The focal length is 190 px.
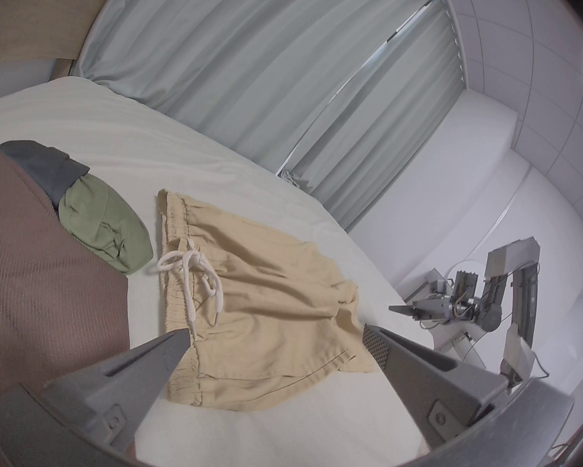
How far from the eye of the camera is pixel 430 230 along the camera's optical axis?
1.927 m

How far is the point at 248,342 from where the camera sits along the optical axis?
20.1 centimetres

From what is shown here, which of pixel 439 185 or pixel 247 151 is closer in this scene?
pixel 247 151

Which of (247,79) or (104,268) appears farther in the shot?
(247,79)

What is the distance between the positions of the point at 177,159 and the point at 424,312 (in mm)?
728

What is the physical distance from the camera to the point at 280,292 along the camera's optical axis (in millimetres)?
252

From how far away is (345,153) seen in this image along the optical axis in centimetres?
151.7

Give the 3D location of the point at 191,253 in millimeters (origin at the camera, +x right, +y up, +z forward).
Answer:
(-109, -21, 187)

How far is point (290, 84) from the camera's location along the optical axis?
952 millimetres

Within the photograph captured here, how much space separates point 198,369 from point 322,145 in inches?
59.14

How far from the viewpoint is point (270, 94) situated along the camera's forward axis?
3.124 feet

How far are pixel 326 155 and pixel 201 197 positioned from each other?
128.1 centimetres

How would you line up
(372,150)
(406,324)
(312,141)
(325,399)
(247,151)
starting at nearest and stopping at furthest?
(325,399), (406,324), (247,151), (312,141), (372,150)

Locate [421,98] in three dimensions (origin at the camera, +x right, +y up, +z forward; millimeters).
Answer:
(1312, 1320, 1390)

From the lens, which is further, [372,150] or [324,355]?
[372,150]

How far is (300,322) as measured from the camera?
29.2 cm

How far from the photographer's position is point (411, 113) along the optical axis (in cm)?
147.9

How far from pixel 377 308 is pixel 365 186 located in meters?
1.576

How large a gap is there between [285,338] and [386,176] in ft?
7.221

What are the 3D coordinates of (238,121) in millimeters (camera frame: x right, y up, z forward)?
(-306, 677, 989)

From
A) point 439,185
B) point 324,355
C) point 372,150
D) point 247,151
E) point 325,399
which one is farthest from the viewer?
point 439,185

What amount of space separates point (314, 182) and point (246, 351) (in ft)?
5.069

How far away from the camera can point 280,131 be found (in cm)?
115.5
